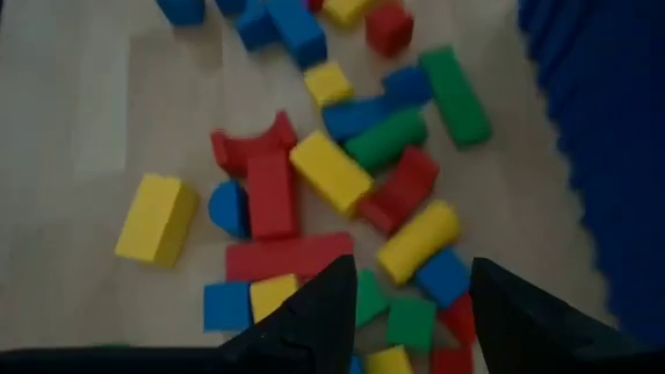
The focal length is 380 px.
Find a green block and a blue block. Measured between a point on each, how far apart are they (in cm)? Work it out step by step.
Green block: at (465, 117), depth: about 29.9 cm
Blue block: at (228, 317), depth: about 24.1 cm
Offset in the image plane: about 21.9 cm
Depth offset = 29.9 - 24.1 = 5.8 cm
Total distance = sqrt(offset in the image plane^2 + depth offset^2) = sqrt(21.9^2 + 5.8^2) = 22.7 cm
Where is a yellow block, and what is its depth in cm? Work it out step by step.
Location: (166, 199)
Edge pixels: (143, 261), (174, 178)
Size in pixels = sqrt((174 - 143)^2 + (261 - 178)^2) = 89 px
Actual size: about 6.1 cm
Depth = focal length * actual size / size in pixels = 380 * 6.1 / 89 = 26.0 cm
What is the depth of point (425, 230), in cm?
25.2
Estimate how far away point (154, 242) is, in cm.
25.6
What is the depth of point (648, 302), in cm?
21.8
